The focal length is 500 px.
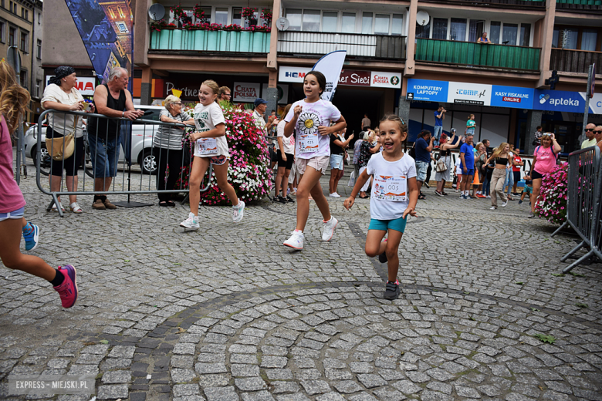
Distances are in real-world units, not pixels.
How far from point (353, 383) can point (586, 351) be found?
1707 mm

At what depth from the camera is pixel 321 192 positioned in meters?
6.03

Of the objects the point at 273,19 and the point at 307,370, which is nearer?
the point at 307,370

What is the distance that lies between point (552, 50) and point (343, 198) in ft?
59.2

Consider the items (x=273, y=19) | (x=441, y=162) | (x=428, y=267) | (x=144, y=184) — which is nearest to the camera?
(x=428, y=267)

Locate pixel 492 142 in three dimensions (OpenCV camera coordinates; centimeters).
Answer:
(1029, -313, 2694)

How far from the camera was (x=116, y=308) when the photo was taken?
11.6ft

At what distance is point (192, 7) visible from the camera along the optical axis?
2627cm

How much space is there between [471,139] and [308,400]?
1477 centimetres

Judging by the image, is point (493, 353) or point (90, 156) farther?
point (90, 156)

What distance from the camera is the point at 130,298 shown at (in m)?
3.75

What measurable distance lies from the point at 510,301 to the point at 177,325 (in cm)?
279

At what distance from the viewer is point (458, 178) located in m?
19.0

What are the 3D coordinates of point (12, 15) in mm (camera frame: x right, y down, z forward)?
(-29536, -18940, 51438)

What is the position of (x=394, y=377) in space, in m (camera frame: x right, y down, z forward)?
(0.50, 0.96, 2.71)

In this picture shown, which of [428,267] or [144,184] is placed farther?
[144,184]

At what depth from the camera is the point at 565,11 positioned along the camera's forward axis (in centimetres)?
2464

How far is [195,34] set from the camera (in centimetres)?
2462

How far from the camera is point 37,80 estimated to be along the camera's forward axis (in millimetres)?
56906

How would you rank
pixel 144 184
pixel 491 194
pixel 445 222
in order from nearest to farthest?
pixel 445 222, pixel 144 184, pixel 491 194

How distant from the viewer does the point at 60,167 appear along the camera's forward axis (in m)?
7.06

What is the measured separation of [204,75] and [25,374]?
25948mm

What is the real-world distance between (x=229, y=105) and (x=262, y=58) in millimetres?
15479
